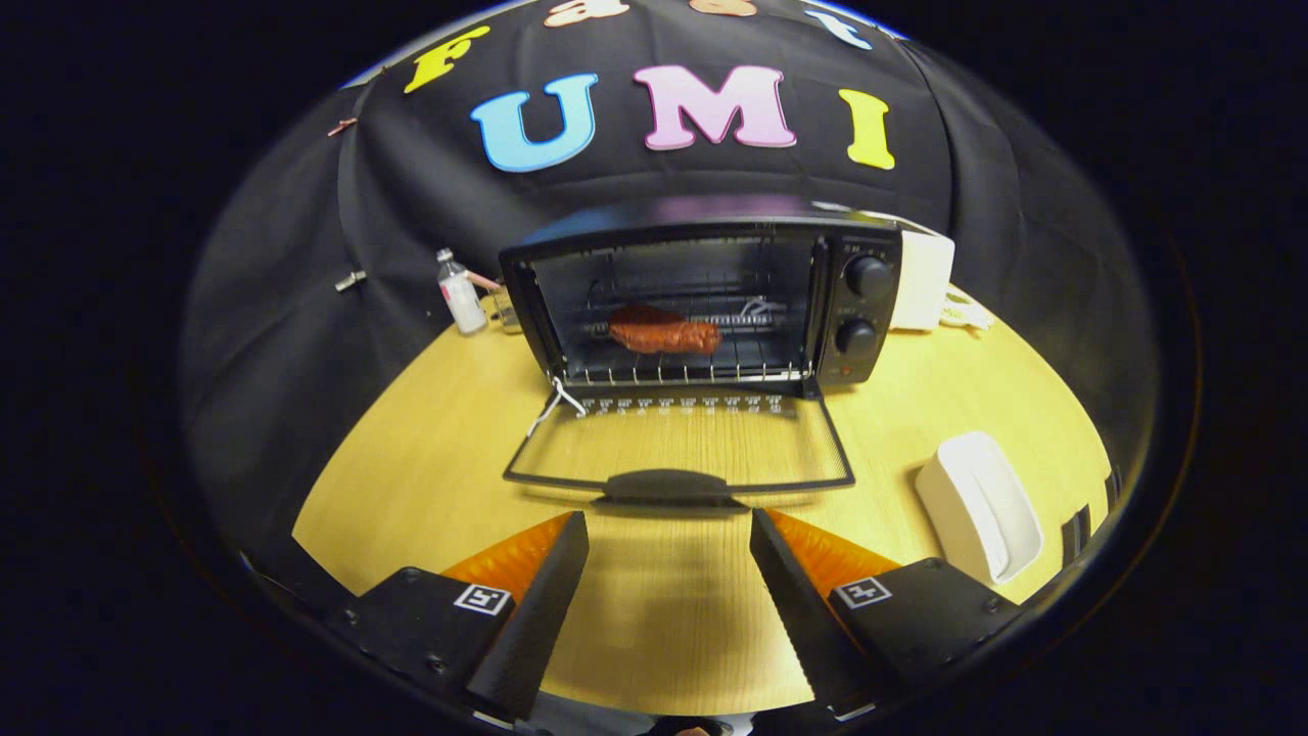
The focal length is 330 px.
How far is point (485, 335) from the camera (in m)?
0.531
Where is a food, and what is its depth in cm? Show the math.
Pixel: (664, 332)
Edge pixels: (608, 329), (718, 331)
Apparent size = sqrt((718 - 608)^2 + (331 - 329)^2) = 110 px
True size ≈ 10.2 cm
Depth = focal length * true size / apparent size = 330 * 10.2 / 110 = 30.6 cm
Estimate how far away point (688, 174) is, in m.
0.616
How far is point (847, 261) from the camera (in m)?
0.208
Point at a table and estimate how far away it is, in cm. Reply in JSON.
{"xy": [429, 480], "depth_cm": 27.3}
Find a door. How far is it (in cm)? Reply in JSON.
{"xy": [680, 440], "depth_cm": 28.1}
